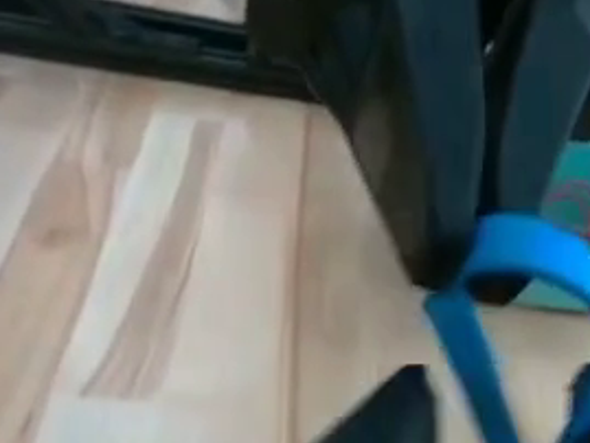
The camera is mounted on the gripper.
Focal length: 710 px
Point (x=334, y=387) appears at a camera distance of thirteen inches.
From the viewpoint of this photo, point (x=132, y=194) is seventeen inches away.
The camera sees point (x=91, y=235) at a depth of sixteen inches.
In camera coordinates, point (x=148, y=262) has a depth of fifteen inches.
